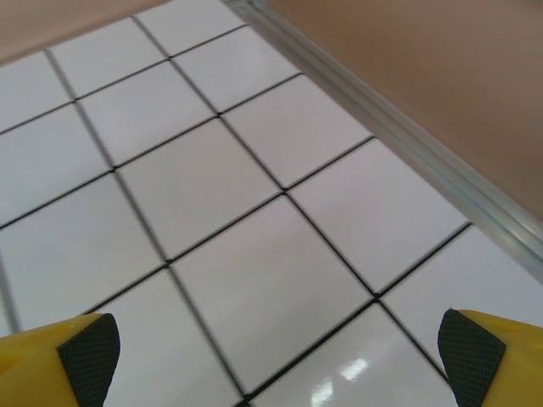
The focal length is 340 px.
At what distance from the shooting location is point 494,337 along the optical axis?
0.236 feet

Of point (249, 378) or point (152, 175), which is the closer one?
point (249, 378)

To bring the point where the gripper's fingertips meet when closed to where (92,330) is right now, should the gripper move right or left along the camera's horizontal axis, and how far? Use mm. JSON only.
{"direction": "left", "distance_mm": 47}

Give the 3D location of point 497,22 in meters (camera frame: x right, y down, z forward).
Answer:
(0.153, -0.125, 0.225)

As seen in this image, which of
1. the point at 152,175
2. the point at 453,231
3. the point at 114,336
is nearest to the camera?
the point at 114,336

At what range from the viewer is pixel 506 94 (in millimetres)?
239

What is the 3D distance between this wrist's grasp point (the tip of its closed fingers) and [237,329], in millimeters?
125

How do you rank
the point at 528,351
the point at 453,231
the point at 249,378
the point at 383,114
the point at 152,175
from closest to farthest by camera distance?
the point at 528,351, the point at 249,378, the point at 453,231, the point at 152,175, the point at 383,114

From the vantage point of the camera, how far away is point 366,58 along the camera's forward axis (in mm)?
324

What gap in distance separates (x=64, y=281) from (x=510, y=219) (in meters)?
0.317

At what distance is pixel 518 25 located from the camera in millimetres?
216

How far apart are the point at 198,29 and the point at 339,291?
1.051 feet

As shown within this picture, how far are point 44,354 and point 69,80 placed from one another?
344mm

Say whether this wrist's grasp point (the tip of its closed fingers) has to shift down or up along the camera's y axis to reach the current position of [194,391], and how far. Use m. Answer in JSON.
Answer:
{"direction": "down", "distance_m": 0.072}

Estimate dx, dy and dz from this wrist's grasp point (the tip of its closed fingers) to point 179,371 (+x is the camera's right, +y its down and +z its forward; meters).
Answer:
(-0.057, 0.063, 0.104)

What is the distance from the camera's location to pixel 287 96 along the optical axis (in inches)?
12.26

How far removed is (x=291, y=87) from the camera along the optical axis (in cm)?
31.7

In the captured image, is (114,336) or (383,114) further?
(383,114)

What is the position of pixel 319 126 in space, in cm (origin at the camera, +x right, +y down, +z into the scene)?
(4.2, -7.0, 29.1)

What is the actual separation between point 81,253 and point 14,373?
195 mm

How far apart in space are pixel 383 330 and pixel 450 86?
202 mm

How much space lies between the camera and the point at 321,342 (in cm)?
20.3

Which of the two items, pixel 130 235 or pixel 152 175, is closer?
pixel 130 235

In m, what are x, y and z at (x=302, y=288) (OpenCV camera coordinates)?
(0.021, 0.054, 0.220)

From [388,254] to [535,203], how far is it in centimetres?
11.7

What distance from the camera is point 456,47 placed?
0.255 m

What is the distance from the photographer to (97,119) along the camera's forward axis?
305 millimetres
